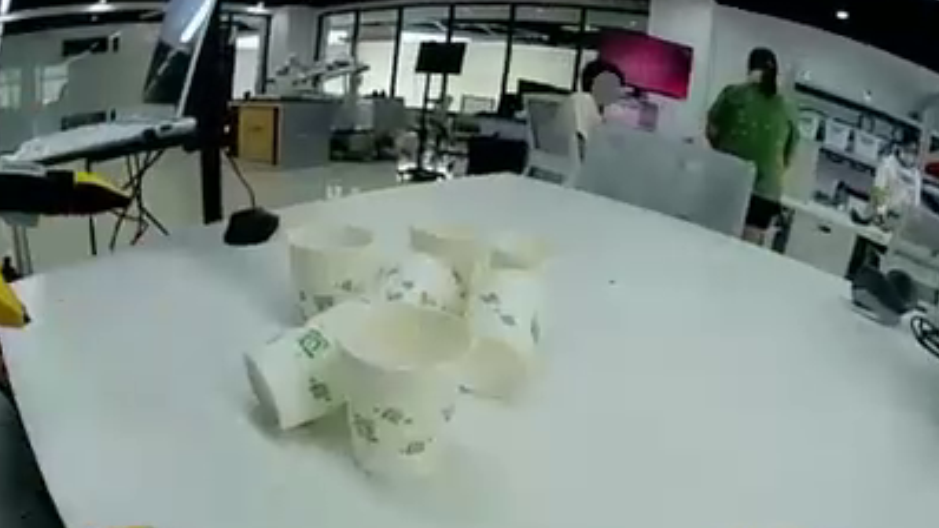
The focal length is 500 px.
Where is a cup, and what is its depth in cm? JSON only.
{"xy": [406, 350], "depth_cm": 26.0}
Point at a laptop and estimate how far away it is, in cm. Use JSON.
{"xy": [161, 83], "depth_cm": 65.0}
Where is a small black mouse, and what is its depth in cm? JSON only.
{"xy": [255, 225], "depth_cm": 63.1}
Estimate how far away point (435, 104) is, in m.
5.300
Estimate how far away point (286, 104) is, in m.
4.688
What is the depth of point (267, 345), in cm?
29.0
